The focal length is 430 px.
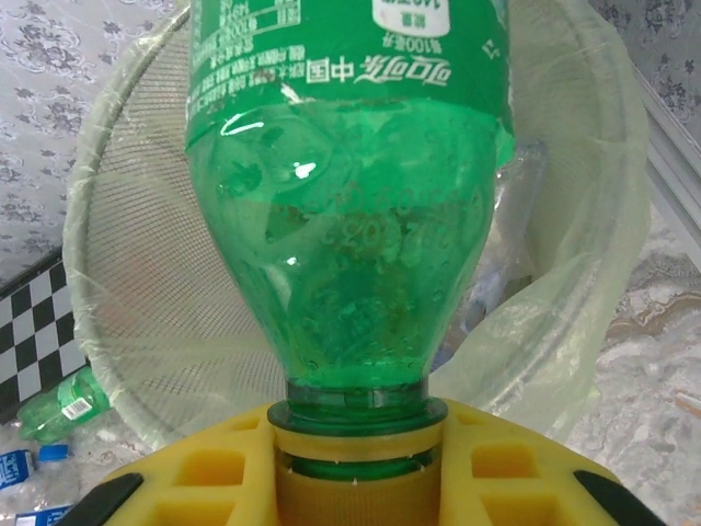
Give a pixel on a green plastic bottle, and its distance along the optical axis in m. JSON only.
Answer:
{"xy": [351, 220], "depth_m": 0.066}

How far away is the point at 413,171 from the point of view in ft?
0.22

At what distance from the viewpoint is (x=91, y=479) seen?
0.54 meters

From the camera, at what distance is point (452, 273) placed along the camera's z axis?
74 mm

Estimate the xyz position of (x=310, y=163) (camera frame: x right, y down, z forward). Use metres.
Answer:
(-0.006, -0.015, 0.066)

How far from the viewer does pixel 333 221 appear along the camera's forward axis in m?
0.07

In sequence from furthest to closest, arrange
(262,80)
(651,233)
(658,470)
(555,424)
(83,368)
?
1. (83,368)
2. (651,233)
3. (658,470)
4. (555,424)
5. (262,80)

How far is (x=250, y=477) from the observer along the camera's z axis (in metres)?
0.06

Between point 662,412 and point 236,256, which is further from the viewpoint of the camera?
point 662,412

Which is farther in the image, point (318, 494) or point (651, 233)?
point (651, 233)

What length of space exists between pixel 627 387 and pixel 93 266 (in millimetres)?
406

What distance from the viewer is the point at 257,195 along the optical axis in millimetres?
68

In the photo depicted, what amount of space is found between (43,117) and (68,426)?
1.194 ft

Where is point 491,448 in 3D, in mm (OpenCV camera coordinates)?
(23, 31, 71)

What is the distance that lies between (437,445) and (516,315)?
7.6cm

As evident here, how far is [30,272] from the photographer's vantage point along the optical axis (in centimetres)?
61.1

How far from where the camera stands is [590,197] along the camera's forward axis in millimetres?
135

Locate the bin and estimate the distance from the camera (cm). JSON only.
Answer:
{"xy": [130, 307], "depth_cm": 22.8}

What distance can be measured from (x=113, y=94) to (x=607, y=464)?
44.8 centimetres
